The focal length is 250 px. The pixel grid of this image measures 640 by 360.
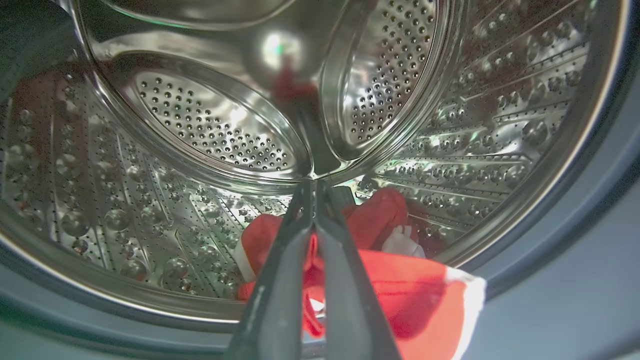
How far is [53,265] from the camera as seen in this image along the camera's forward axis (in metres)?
0.128

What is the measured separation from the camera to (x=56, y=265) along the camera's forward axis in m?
0.130

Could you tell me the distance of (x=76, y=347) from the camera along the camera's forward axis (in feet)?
0.407

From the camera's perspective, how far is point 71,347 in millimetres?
122

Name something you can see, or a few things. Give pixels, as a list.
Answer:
- drum (210, 125)

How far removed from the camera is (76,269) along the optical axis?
138 millimetres

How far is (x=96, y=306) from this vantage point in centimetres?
14.0
